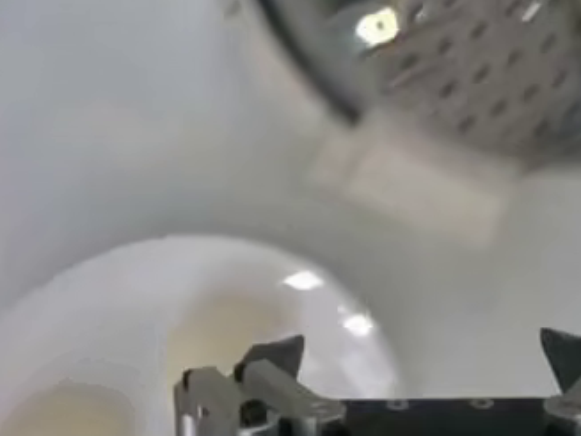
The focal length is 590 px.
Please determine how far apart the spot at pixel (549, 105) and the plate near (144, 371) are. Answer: The plate near (144, 371) lies at a distance from the spot at pixel (549, 105) of about 0.328m.
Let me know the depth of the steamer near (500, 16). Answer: In this image, the depth of the steamer near (500, 16) is roughly 0.332m.
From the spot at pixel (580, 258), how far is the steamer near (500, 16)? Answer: The vector from the spot at pixel (580, 258) to the steamer near (500, 16) has a length of 0.282m.
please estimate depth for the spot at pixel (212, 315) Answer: The spot at pixel (212, 315) has a depth from the camera of 0.445m.
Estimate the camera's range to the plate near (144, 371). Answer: From the look of it, the plate near (144, 371) is 0.439m from the camera.
